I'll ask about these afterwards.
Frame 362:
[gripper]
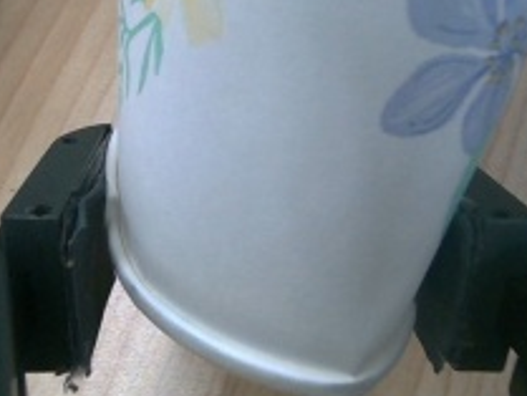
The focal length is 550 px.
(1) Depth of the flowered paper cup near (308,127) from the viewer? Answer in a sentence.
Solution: The flowered paper cup near (308,127) has a depth from the camera of 5.0 cm.
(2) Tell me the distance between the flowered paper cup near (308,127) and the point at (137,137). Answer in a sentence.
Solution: As the crow flies, the flowered paper cup near (308,127) to the point at (137,137) is 2.0 cm.
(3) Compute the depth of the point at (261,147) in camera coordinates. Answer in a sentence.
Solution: Looking through the camera, the point at (261,147) is about 5.1 cm away.
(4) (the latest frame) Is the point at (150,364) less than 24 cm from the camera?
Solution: Yes.
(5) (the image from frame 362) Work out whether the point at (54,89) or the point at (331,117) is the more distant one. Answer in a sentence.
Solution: From the camera's viewpoint, the farther of the point at (54,89) and the point at (331,117) is the point at (54,89).
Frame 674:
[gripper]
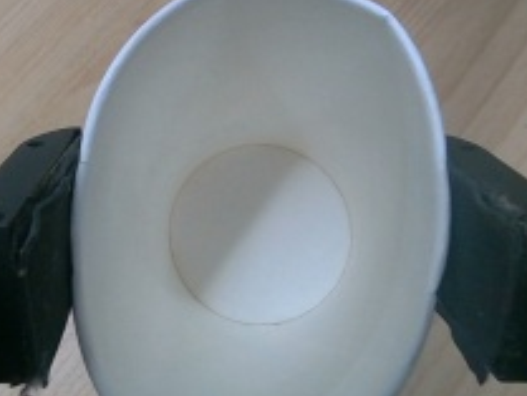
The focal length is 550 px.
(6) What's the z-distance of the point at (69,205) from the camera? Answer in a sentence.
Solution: Looking through the camera, the point at (69,205) is about 8.9 cm away.
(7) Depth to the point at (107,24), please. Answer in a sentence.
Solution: The point at (107,24) sits 19.8 cm from the camera.
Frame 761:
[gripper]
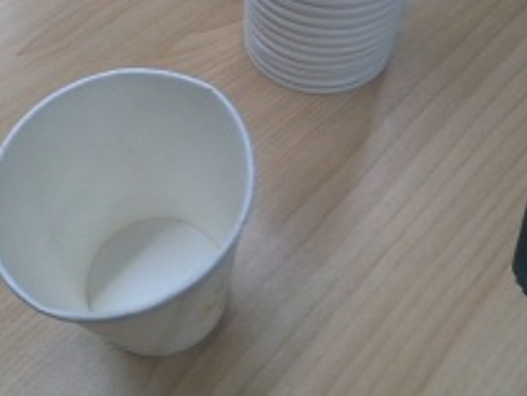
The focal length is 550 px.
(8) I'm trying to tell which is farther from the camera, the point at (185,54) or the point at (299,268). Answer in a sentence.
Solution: Of the point at (185,54) and the point at (299,268), the one with the larger depth is the point at (185,54).
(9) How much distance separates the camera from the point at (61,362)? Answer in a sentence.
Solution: The point at (61,362) appears at a camera distance of 19.3 cm.
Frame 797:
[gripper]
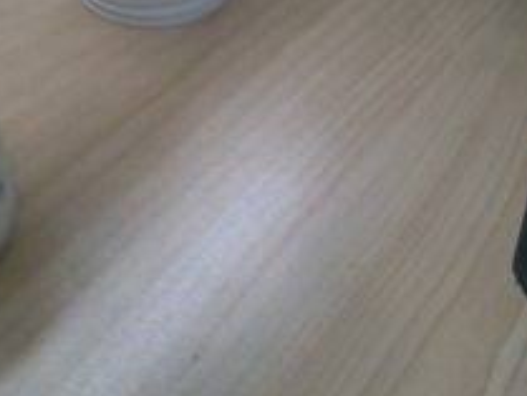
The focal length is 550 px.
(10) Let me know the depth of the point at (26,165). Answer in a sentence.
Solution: From the viewpoint of this photo, the point at (26,165) is 18.2 cm away.
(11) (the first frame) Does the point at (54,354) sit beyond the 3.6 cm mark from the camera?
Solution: Yes.
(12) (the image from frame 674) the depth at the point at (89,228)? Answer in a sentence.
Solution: The point at (89,228) has a depth from the camera of 9.3 cm.
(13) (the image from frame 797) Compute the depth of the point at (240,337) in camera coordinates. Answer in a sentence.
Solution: From where the picture was taken, the point at (240,337) is about 15.6 cm away.
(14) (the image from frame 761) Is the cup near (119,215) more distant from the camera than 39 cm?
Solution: No.
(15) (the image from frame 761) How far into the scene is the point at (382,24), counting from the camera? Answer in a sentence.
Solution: Seen from the camera, the point at (382,24) lies at a depth of 23.0 cm.
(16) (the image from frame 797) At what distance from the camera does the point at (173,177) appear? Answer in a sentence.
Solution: The point at (173,177) lies at roughly 18.5 cm from the camera.
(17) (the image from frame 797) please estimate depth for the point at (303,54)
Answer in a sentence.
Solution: The camera sees the point at (303,54) at a depth of 22.6 cm.
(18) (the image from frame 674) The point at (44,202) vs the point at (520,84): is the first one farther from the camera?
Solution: No.
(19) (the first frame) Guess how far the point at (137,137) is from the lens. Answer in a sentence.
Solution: The point at (137,137) sits 5.9 cm from the camera.
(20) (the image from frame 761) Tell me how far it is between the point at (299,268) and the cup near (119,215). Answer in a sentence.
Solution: The point at (299,268) and the cup near (119,215) are 7.3 cm apart.
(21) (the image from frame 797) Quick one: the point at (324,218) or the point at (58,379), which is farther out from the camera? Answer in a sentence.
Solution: Comparing the point at (324,218) and the point at (58,379), the more distant object is the point at (324,218).
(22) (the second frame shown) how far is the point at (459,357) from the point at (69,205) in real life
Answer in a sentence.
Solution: The distance from the point at (69,205) to the point at (459,357) is 12.9 cm.
